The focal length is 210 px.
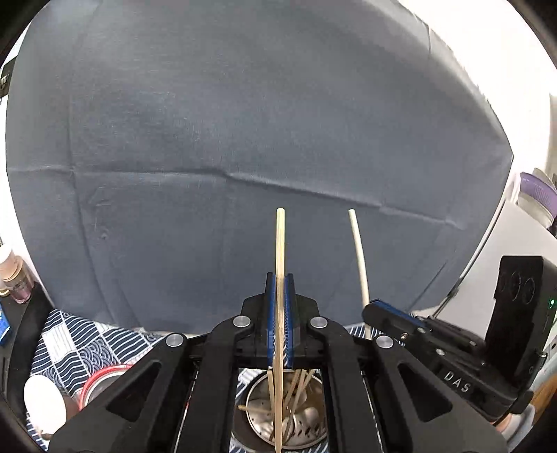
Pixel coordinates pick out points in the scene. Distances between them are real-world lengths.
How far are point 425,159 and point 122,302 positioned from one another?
1.757ft

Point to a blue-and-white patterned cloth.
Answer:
(77, 345)

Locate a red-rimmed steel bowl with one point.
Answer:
(101, 380)

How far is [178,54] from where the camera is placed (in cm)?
13.5

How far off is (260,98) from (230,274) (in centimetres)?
21.9

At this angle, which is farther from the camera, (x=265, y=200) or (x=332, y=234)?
(x=332, y=234)

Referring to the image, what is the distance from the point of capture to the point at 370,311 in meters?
0.146

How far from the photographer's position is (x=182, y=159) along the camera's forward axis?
0.190 m

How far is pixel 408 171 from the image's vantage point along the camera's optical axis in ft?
0.860

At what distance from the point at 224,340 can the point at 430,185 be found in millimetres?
366

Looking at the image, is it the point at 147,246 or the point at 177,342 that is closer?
the point at 177,342

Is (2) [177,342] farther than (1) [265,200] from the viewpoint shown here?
No

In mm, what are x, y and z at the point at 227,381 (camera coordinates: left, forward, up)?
(15, 51, -46)

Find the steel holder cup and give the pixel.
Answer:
[258,411]

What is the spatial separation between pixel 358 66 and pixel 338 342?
0.254 meters

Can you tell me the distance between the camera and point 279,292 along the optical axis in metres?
0.121

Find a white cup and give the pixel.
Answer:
(44, 404)

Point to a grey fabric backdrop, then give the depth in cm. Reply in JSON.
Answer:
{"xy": [244, 122], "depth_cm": 18.7}

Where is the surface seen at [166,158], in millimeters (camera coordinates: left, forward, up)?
(110, 185, 68)

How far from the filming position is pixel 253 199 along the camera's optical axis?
0.759 ft

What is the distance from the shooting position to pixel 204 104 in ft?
0.553

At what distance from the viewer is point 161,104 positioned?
0.156 m

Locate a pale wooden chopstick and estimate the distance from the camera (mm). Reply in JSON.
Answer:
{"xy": [280, 251], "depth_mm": 133}
